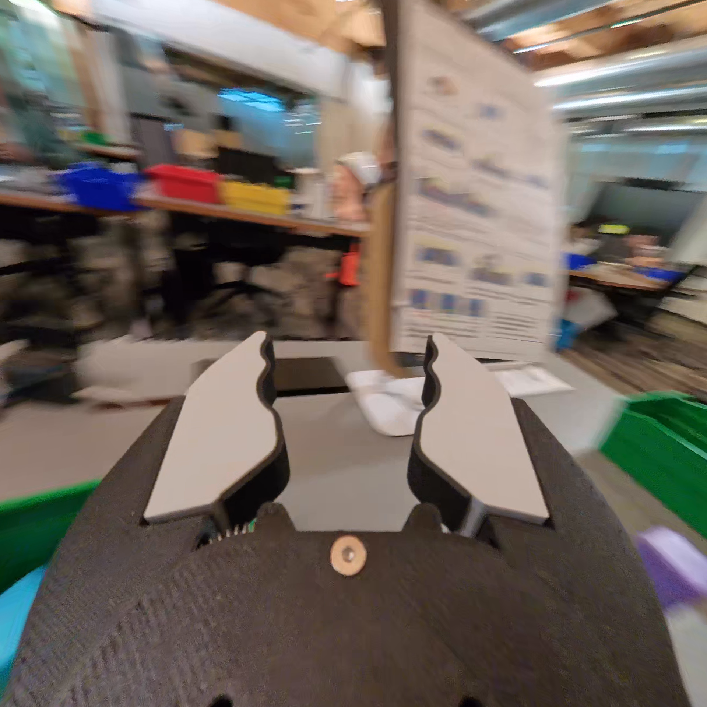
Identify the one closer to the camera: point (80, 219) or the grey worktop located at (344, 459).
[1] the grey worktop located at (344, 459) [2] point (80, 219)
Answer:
[1] the grey worktop located at (344, 459)
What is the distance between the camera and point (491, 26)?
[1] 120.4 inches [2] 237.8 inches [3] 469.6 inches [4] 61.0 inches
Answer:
[1] 120.4 inches
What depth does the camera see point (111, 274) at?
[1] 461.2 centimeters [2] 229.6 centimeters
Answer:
[2] 229.6 centimeters
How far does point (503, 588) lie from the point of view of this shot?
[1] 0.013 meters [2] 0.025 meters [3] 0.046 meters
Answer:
[3] 0.046 meters
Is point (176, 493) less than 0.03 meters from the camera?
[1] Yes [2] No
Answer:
[2] No
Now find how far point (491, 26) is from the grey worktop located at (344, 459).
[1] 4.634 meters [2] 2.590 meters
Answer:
[1] 4.634 meters
